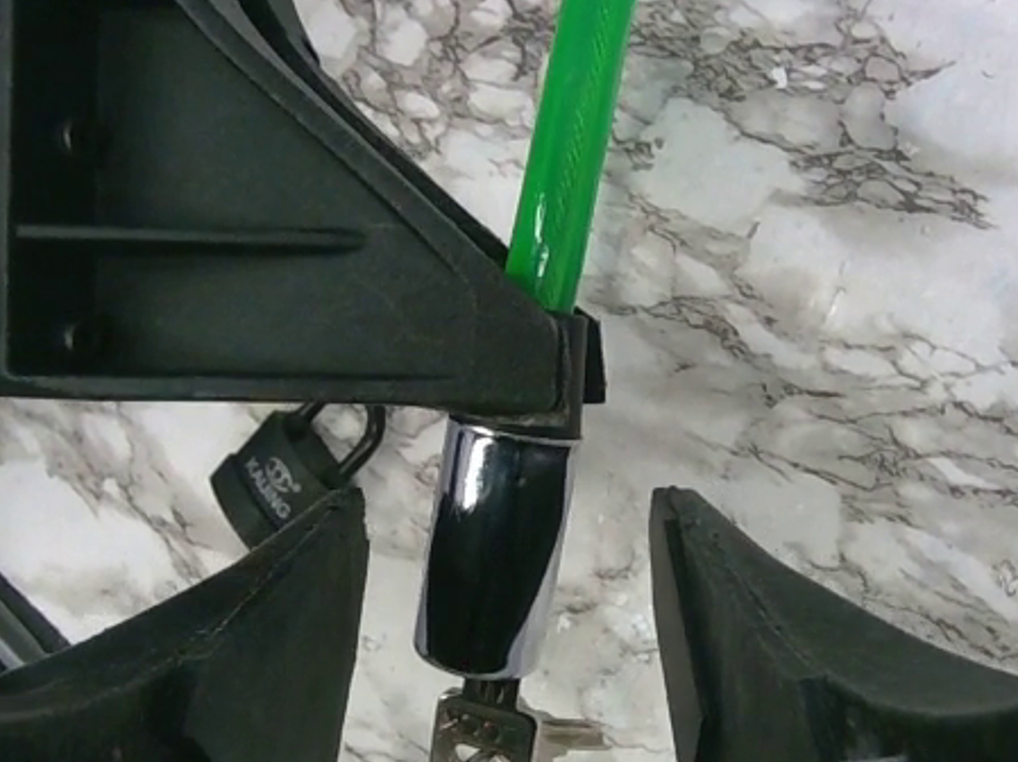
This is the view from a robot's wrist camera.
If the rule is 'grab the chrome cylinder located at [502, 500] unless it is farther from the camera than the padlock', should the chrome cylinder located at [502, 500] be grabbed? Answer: yes
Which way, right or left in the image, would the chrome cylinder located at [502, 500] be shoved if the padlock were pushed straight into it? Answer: right
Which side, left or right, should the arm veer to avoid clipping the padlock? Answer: right
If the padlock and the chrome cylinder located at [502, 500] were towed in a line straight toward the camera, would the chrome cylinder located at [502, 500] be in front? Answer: yes
